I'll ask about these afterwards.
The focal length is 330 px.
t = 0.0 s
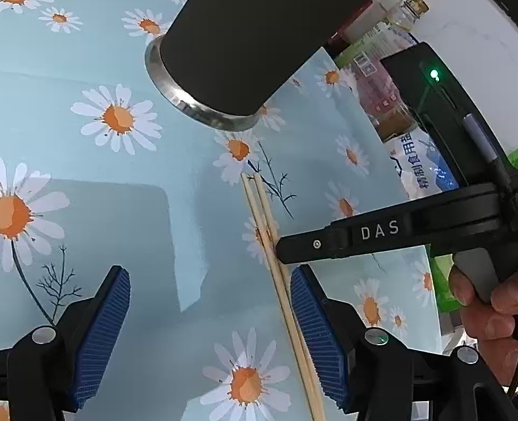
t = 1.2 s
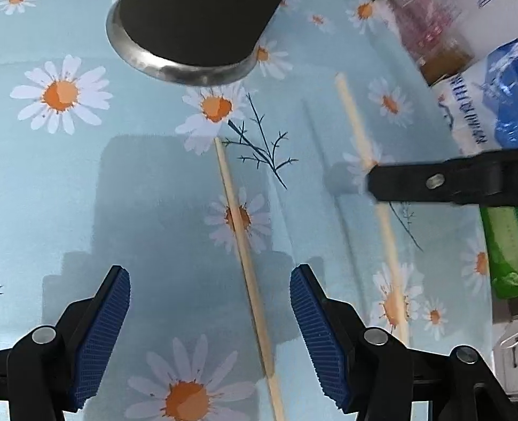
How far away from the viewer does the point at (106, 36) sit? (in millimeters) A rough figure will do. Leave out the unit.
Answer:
188
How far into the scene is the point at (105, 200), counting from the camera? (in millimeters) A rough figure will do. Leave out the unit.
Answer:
156
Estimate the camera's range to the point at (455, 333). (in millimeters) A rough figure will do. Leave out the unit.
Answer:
242
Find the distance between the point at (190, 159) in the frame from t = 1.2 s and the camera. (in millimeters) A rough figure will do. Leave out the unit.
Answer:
185
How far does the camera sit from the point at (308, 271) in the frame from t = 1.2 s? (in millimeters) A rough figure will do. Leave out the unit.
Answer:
116
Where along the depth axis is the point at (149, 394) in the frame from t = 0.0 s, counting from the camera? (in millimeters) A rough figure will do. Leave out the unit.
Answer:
136
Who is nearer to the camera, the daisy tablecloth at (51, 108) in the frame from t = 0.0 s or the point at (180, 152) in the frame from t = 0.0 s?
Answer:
daisy tablecloth at (51, 108) in the frame from t = 0.0 s
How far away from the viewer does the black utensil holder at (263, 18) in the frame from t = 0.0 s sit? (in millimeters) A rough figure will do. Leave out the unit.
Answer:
186
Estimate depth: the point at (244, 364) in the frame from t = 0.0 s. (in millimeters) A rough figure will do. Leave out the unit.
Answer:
179
